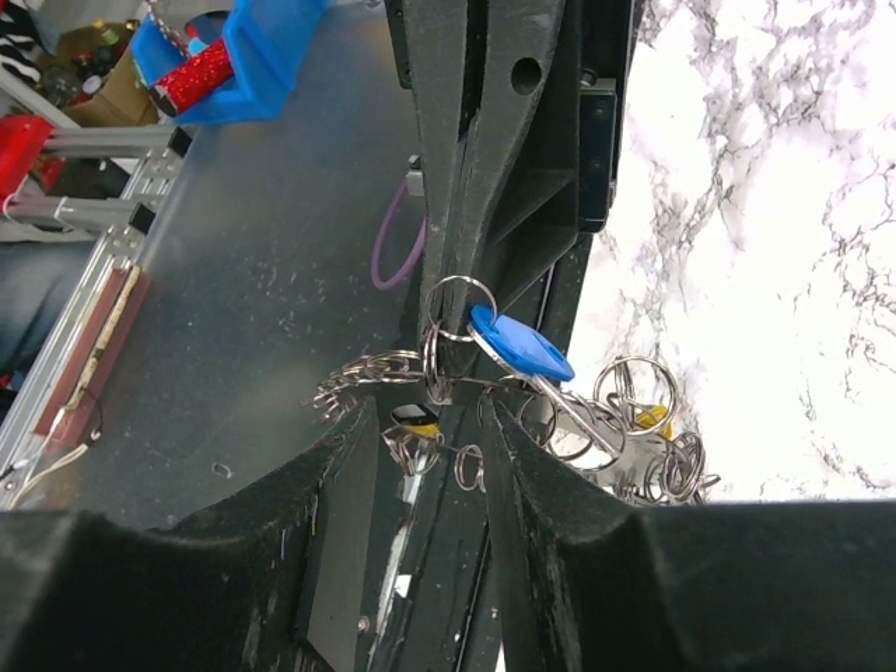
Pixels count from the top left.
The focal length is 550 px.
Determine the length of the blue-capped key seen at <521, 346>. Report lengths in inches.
1.3 inches
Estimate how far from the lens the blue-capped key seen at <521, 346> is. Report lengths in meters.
0.148 meters
